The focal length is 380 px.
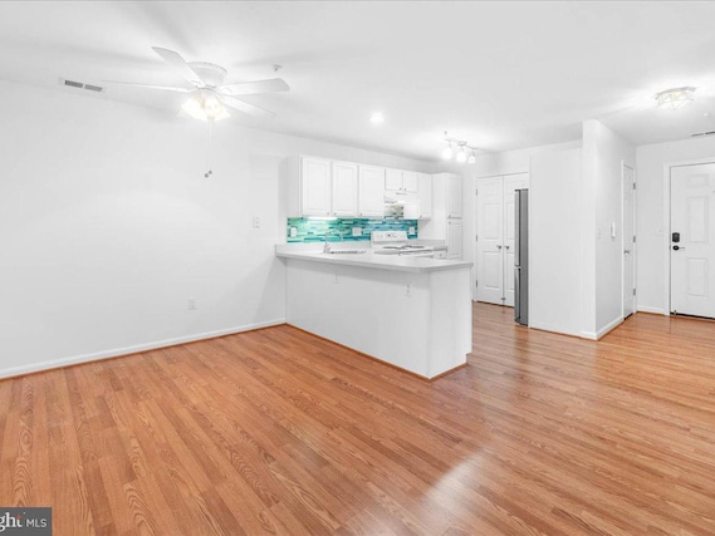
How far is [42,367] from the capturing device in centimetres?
344

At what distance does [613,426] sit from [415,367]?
1.42 metres

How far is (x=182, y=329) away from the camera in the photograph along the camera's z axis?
422cm

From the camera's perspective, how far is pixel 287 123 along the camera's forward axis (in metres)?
4.41

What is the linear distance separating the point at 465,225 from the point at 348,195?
2435mm

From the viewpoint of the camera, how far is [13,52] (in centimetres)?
269

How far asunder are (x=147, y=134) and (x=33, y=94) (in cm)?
88

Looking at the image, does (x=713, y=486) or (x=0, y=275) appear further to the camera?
(x=0, y=275)

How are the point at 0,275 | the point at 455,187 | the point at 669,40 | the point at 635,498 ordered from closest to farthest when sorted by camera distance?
the point at 635,498
the point at 669,40
the point at 0,275
the point at 455,187

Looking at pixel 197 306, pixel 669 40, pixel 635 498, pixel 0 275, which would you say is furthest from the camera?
pixel 197 306

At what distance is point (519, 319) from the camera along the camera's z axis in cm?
493

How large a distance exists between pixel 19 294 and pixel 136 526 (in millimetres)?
2764

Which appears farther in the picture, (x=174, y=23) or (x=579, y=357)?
(x=579, y=357)

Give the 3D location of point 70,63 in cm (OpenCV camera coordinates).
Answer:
(-213, -153, 286)

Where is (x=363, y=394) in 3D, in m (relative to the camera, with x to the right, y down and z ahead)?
(0.05, 0.95, 2.83)

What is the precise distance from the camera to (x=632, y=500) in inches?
65.9

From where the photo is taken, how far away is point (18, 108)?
10.7 ft

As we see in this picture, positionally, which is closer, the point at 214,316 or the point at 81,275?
the point at 81,275

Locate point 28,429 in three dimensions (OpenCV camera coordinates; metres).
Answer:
(-2.07, 1.02, 2.43)

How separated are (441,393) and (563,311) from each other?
2.44m

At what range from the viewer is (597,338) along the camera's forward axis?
13.6 ft

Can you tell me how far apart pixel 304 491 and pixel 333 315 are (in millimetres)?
2401

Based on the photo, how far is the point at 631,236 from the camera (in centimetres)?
523
